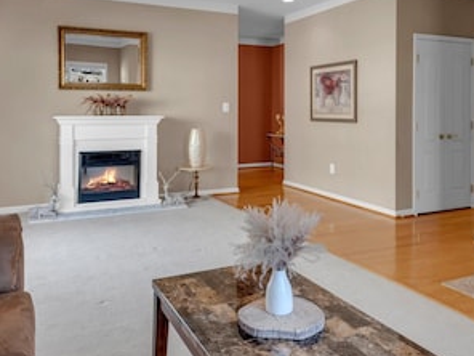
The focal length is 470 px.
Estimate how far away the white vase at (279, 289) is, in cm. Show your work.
Endpoints: (279, 269), (279, 316)
Actual span ≈ 15.2 cm
Span in the image = 316 - 269 = 47 px
Distance = focal length · actual span / span in the image = 470 · 15.2 / 47 = 152.0 cm
